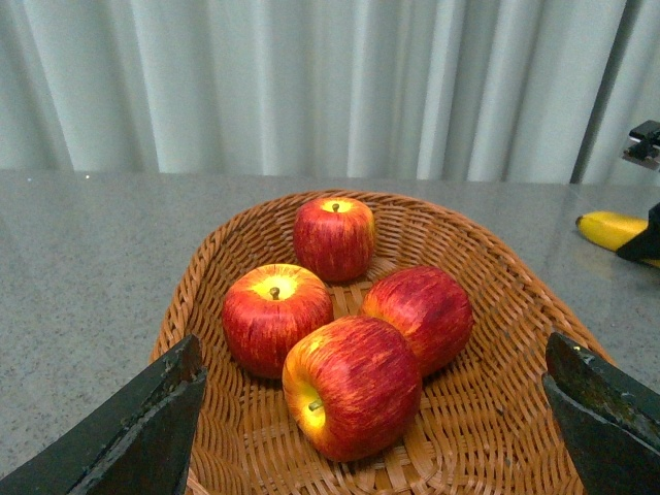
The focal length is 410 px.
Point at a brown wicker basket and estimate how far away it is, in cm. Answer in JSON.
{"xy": [482, 435], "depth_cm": 23.5}
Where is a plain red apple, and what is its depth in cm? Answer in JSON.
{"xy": [352, 378], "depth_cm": 19.2}
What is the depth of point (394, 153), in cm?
65.5
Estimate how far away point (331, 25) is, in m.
0.569
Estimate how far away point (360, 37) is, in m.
0.540
